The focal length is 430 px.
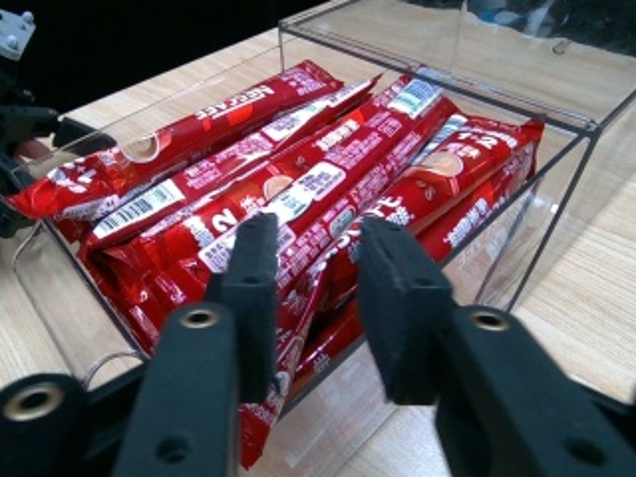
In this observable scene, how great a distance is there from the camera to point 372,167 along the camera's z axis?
0.478 feet

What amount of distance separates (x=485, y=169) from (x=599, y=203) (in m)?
0.17

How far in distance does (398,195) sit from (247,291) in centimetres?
7.3

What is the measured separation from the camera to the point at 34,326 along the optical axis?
0.23 meters

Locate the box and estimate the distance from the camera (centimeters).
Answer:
(557,187), 16.1 centimeters

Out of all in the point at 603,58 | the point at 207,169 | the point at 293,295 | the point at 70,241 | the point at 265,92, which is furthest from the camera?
the point at 603,58

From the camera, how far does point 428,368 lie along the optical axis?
79mm

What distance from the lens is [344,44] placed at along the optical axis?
0.660 feet

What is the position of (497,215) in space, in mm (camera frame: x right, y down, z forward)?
(56, -7, 140)

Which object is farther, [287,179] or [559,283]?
[559,283]

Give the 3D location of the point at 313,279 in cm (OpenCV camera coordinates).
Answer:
(-0.2, 1.1, 12.2)

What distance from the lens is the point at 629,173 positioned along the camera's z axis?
0.30 meters

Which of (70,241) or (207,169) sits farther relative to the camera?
(207,169)

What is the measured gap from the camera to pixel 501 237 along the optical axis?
0.521ft

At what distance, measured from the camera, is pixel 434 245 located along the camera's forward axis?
118mm

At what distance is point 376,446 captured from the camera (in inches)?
7.14

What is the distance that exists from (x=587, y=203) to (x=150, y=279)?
21.8cm
